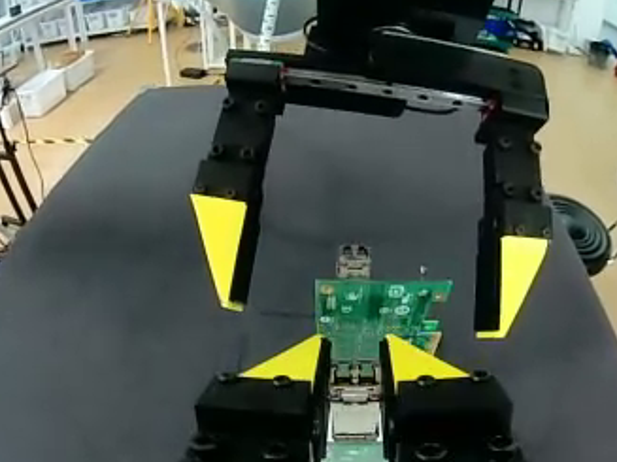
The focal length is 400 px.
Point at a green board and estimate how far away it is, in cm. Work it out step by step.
Pixel: (359, 312)
Opposite edges: (317, 319), (434, 319)
Span in the image = 434 − 317 = 117 px
Physical span ≈ 6.2 cm
Distance from the camera = focal length × physical span / span in the image = 400 × 6.2 / 117 = 21.2 cm
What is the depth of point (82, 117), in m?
2.139
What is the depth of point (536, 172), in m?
0.146
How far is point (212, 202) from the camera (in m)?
0.126
